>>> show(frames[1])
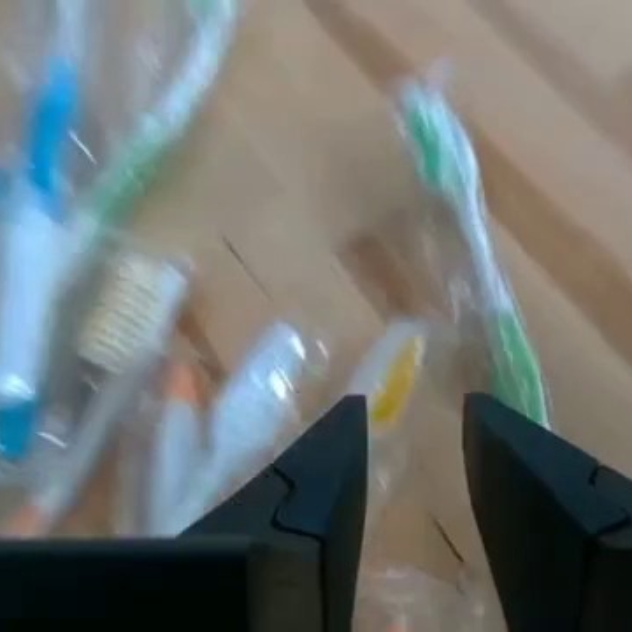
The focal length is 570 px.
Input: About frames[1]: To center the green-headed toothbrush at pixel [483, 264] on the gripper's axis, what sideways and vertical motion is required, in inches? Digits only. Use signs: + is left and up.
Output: (-0.8, 0.5)
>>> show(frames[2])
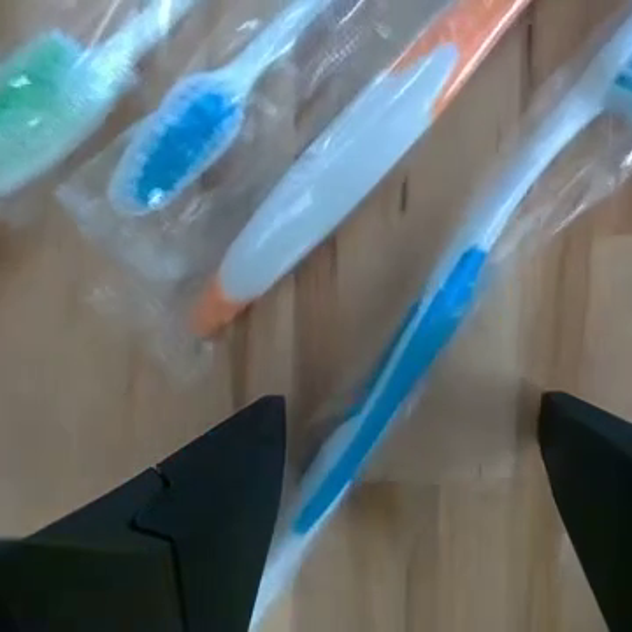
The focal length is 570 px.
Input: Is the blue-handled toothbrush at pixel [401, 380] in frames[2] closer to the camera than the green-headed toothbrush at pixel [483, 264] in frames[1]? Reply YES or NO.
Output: YES
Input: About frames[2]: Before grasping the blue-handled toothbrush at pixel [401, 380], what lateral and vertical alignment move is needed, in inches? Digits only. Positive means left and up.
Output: (0.2, 0.3)
